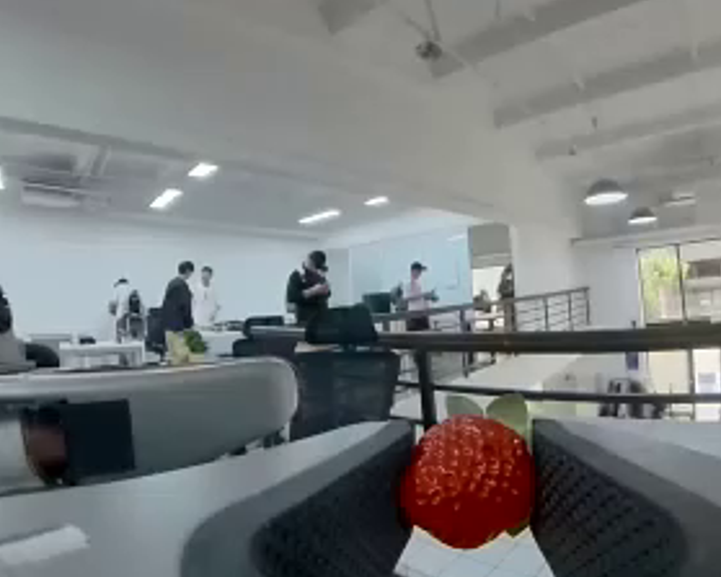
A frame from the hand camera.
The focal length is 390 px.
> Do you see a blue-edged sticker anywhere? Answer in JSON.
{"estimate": false}
> Where in the image can you see a red strawberry? Answer in JSON.
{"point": [469, 485]}
> I'd like the distance from the camera to the point at 210,115. (Unit: m) Answer in JSON.
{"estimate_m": 2.75}
